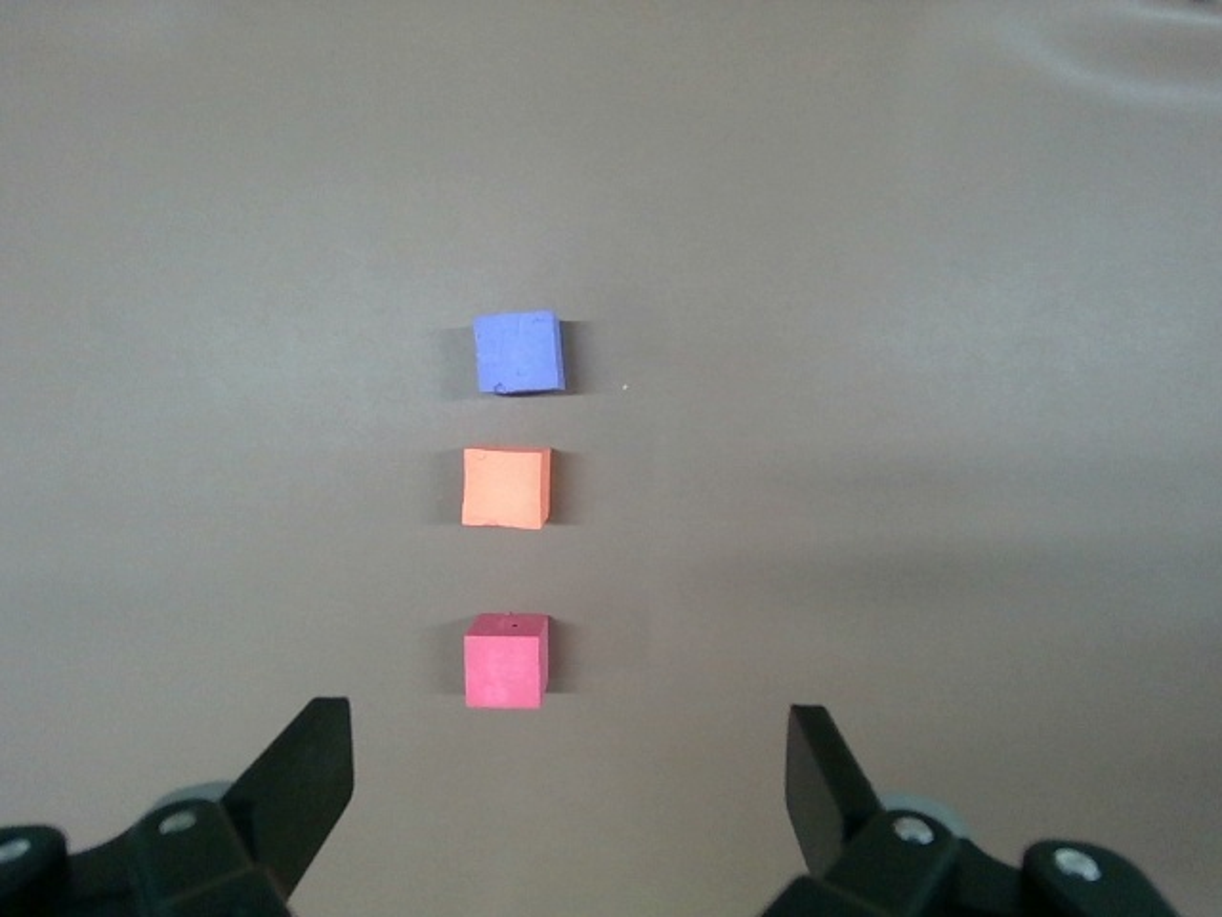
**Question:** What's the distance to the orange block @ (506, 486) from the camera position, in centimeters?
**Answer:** roughly 56.4 cm

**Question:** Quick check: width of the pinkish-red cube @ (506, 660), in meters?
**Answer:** roughly 0.066 m

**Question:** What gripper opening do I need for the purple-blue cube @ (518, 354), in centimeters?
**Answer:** roughly 6.5 cm

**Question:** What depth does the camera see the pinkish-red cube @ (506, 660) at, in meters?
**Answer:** roughly 0.582 m

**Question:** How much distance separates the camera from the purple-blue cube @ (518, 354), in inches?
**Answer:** roughly 22.1 in

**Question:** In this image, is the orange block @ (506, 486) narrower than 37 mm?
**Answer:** no

